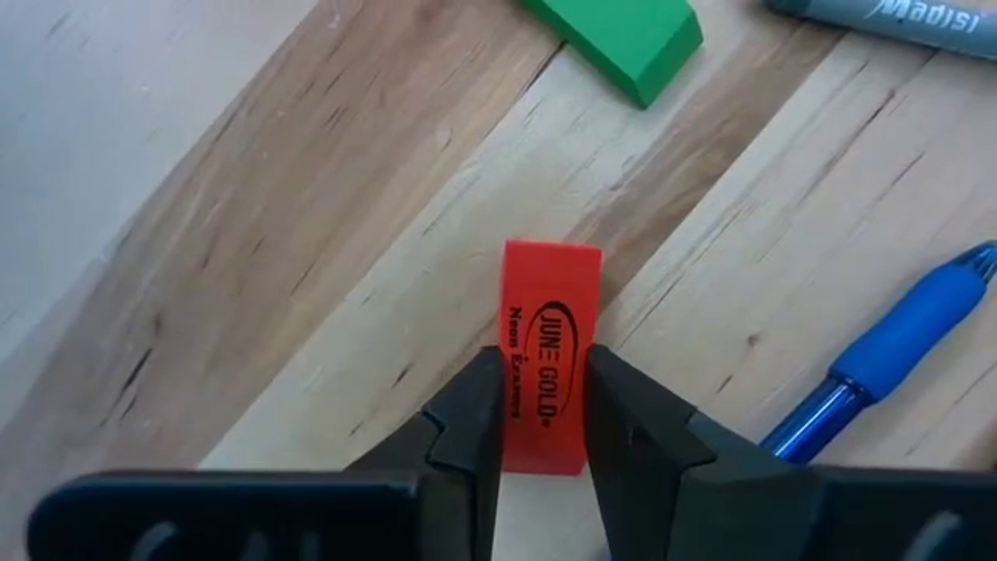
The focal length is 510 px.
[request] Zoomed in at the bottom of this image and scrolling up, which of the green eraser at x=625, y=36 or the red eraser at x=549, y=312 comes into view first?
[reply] the red eraser
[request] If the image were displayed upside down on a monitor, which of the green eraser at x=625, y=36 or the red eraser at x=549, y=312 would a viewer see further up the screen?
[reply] the red eraser
